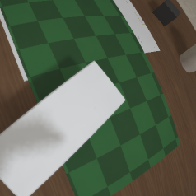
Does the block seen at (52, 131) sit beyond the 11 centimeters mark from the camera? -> Yes.
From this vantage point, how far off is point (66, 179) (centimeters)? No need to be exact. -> 20 centimeters.
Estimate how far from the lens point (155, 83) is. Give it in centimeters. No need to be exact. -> 34 centimeters.
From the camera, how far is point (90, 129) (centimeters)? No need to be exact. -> 18 centimeters.
